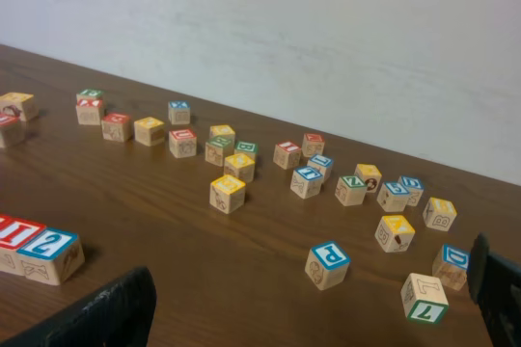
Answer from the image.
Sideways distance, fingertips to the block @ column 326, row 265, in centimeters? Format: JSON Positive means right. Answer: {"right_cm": 1.8}
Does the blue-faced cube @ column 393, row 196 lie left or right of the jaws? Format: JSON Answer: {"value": "right"}
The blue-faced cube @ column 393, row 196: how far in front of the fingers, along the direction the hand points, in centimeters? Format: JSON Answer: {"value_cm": 29.4}
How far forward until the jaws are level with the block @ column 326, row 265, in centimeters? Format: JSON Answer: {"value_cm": 15.2}
